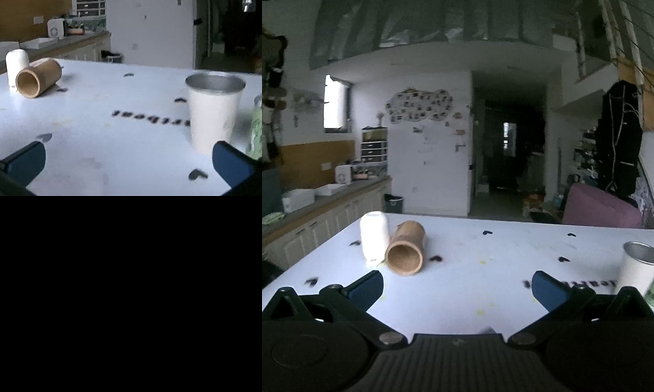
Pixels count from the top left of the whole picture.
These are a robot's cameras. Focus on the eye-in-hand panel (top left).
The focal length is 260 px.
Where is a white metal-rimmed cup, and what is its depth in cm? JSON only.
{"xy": [214, 113], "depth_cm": 30.6}
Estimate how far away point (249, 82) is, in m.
0.606
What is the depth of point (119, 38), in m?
3.195
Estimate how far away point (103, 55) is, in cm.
311.2
